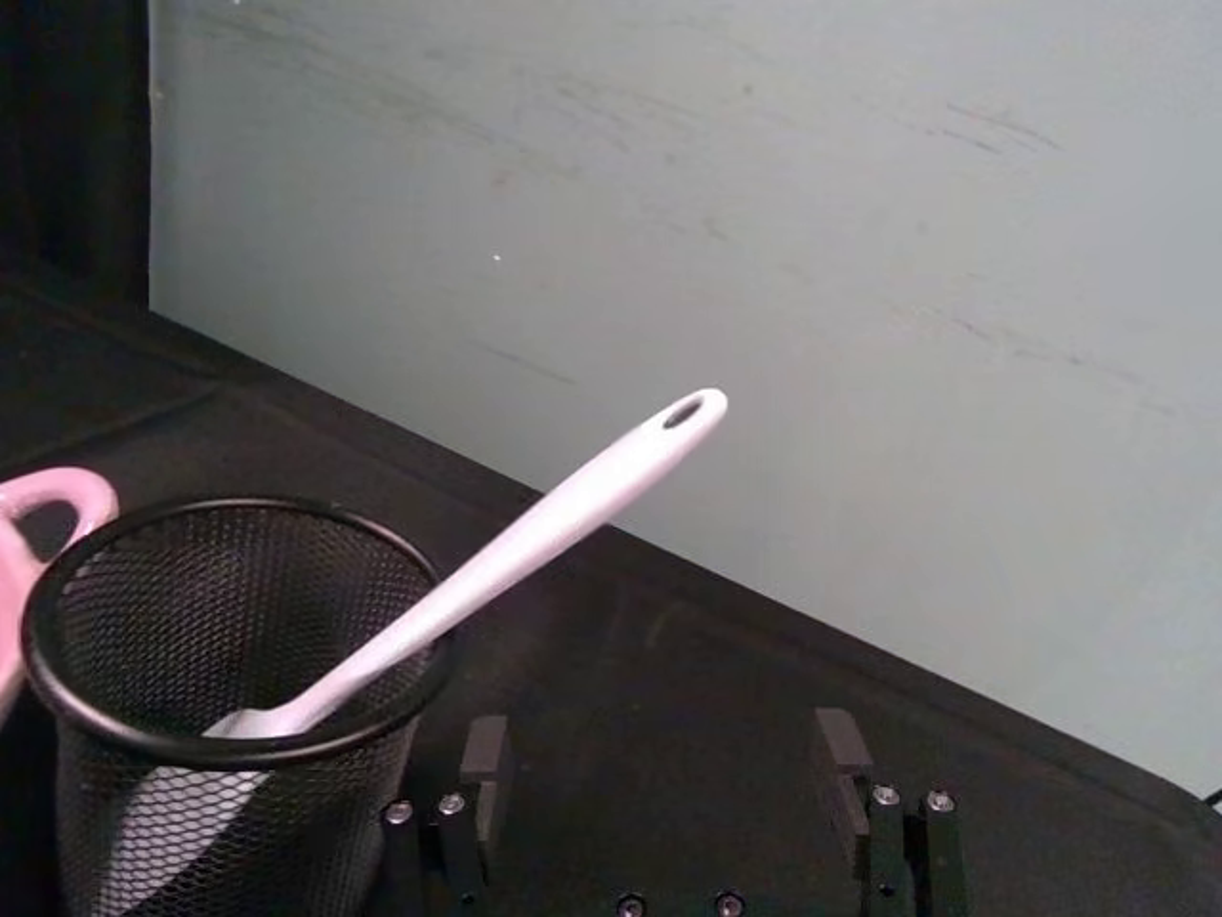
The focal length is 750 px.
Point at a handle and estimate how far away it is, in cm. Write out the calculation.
Pixel: (642, 457)
Edge pixels: (295, 723), (722, 395)
Apparent size = sqrt((722 - 295)^2 + (723 - 395)^2) = 538 px
True size: about 13.0 cm
Depth = focal length * true size / apparent size = 750 * 13.0 / 538 = 18.1 cm
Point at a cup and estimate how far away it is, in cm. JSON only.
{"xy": [58, 486], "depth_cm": 22.7}
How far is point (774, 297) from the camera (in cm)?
67.4
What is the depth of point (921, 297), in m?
0.637
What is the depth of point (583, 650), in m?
0.343
